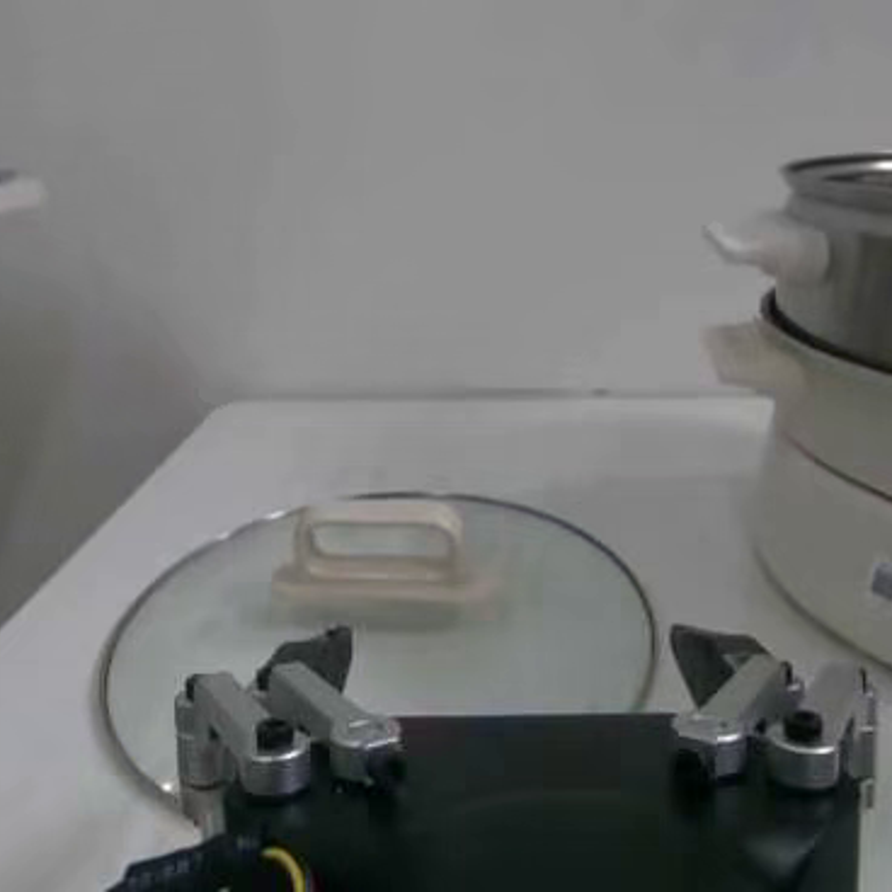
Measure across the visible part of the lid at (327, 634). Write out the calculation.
Actual span ≈ 28.6 cm
Edges: (99, 676), (633, 578)
Apparent span = √((633 - 99)² + (676 - 578)²) = 543 px
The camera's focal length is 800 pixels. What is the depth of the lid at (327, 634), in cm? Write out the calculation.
Depth = focal length · actual span / apparent span = 800 · 28.6 / 543 = 42.1 cm
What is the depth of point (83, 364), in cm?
75.9
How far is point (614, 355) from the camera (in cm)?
72.1
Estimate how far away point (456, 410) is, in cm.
71.5
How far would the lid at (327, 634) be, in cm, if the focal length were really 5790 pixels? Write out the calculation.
Depth = focal length · actual span / apparent span = 5790 · 28.6 / 543 = 305.0 cm
